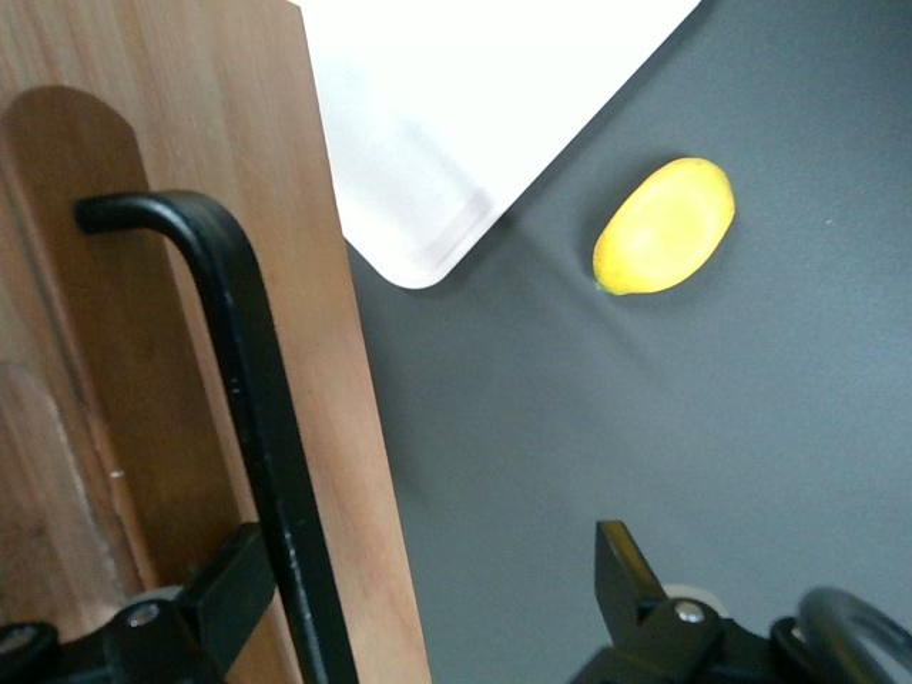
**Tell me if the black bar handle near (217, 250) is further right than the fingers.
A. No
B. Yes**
A. No

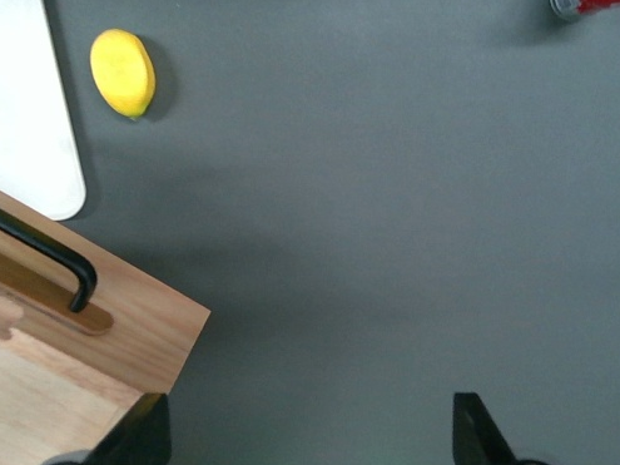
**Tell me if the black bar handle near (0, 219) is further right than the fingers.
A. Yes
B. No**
B. No

